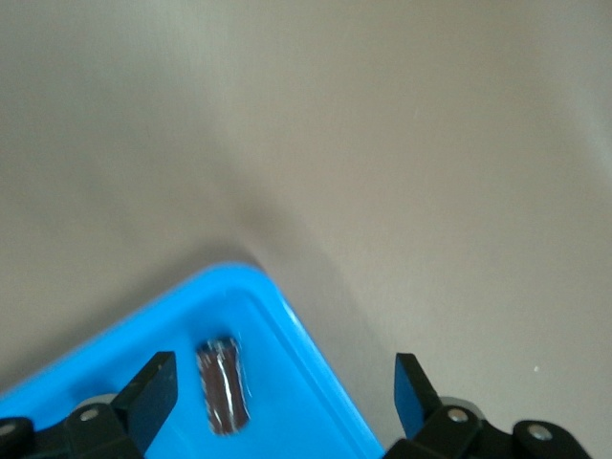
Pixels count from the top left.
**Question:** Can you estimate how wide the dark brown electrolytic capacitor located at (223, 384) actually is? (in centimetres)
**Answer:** 2.5

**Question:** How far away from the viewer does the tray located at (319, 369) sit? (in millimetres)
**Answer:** 251

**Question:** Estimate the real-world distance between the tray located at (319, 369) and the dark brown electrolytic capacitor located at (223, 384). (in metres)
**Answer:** 0.065

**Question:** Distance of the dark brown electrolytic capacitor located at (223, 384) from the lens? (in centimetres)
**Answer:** 24.3

